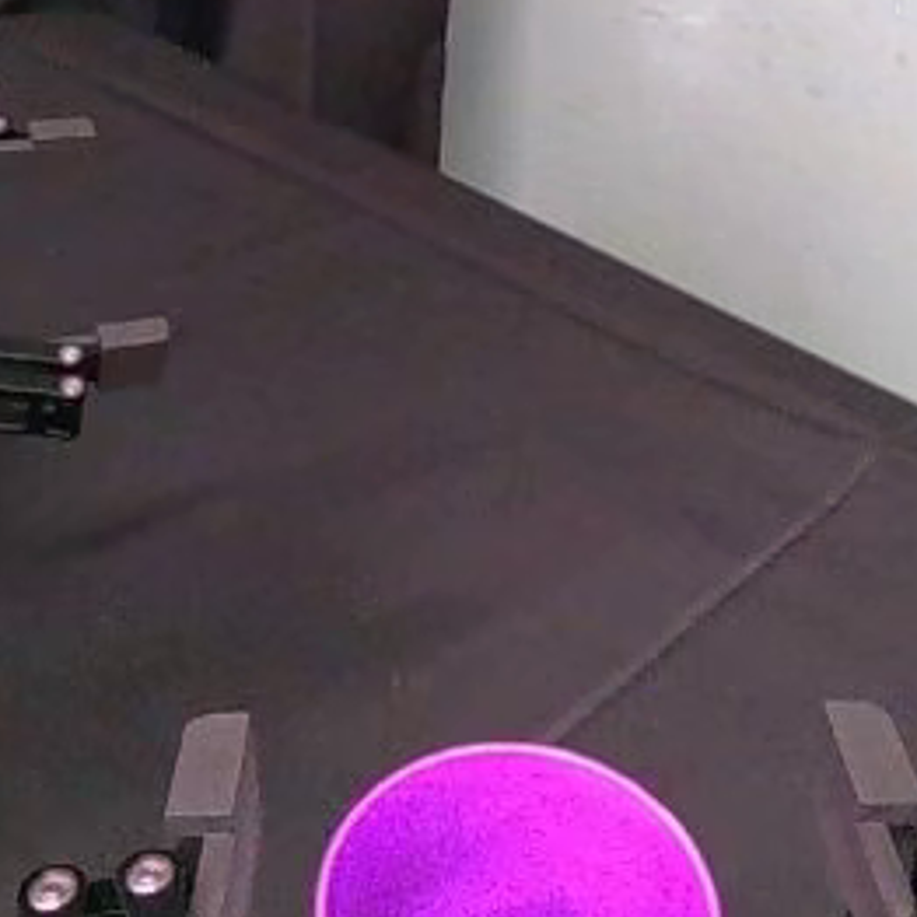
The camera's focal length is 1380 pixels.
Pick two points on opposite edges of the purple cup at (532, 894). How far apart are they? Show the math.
Real size ≈ 6.9 cm
Endpoints: (316, 911), (710, 881)
Size in the image = √((710 − 316)² + (911 − 881)²) = 395 px
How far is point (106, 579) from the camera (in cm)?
42.3
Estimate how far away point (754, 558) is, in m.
0.448
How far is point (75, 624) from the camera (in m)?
0.406
